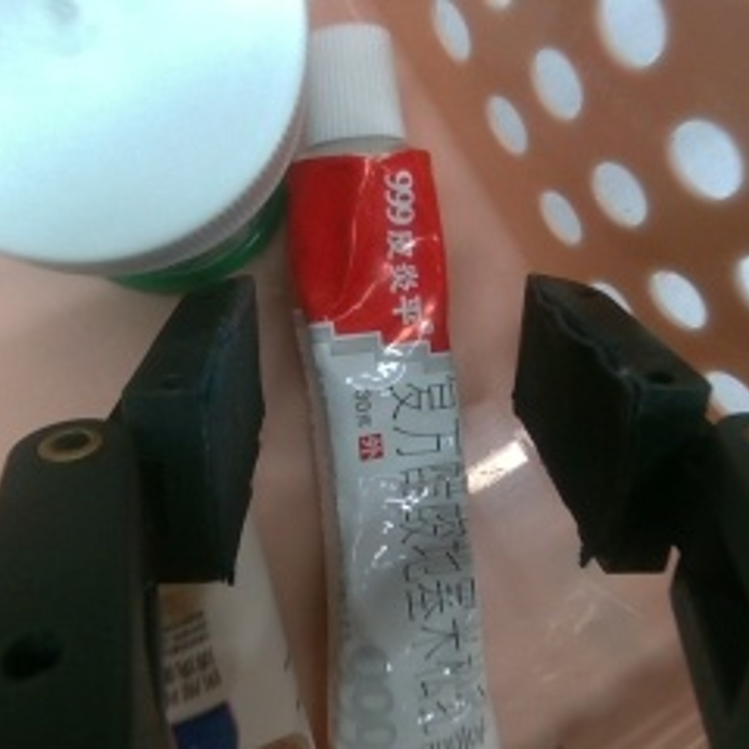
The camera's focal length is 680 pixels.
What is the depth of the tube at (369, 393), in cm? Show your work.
Physical size: about 2.1 cm
Edges: (311, 399), (454, 386)
Size in the image = sqrt((454 - 311)^2 + (399 - 386)^2) = 144 px
Depth = focal length * physical size / size in the image = 680 * 2.1 / 144 = 9.9 cm
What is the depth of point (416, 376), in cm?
10.0
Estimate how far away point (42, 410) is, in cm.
10.9
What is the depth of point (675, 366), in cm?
6.9
